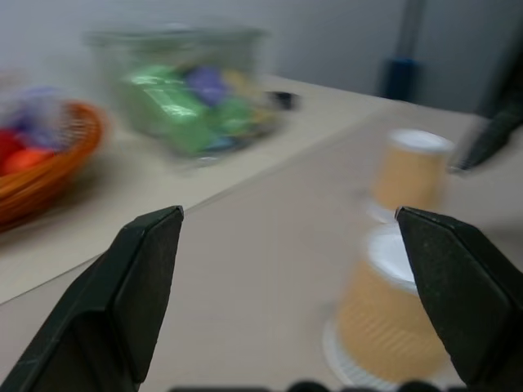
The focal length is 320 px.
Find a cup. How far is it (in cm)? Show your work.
Position in the image: (411, 179)
Opposite edges: (381, 171), (443, 185)
Size in pixels = sqrt((443 - 381)^2 + (185 - 171)^2) = 64 px
Physical size ≈ 5.9 cm
Depth = focal length * physical size / size in pixels = 320 * 5.9 / 64 = 29.5 cm
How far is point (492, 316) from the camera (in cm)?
6.2
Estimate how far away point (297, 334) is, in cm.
21.1
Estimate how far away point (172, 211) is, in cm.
9.3
